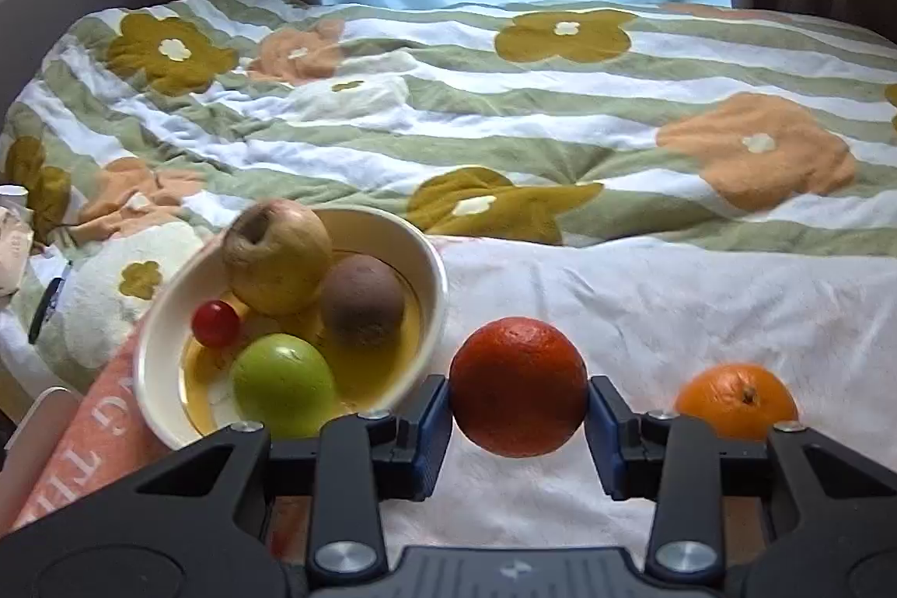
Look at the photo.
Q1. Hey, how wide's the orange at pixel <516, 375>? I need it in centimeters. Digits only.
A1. 3.1

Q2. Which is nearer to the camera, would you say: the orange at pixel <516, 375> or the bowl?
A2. orange

